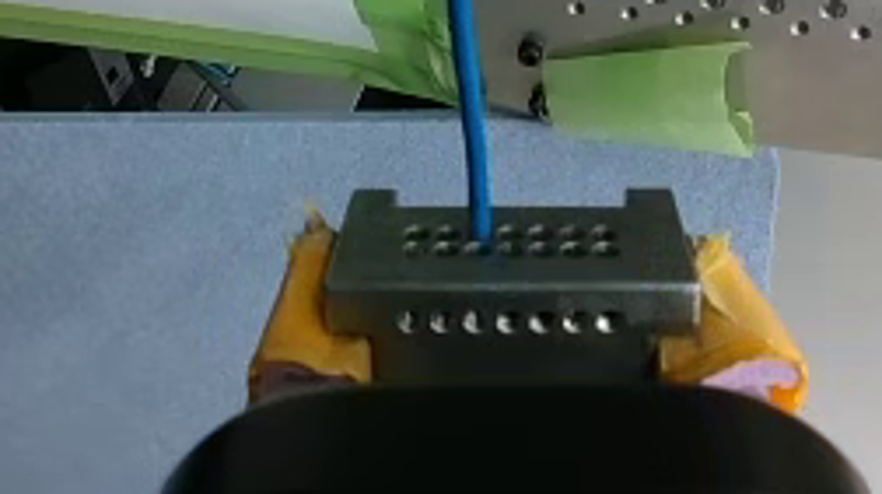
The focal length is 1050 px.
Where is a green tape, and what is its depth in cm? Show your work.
Pixel: (659, 96)
Edges: (550, 113), (742, 99)
Span in pixels = √((742 - 550)² + (113 - 99)²) = 193 px
Physical span ≈ 7.7 cm
Depth = focal length · physical span / span in pixels = 1050 · 7.7 / 193 = 41.9 cm
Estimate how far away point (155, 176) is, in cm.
49.8
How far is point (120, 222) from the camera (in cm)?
52.1
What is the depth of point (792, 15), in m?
0.37
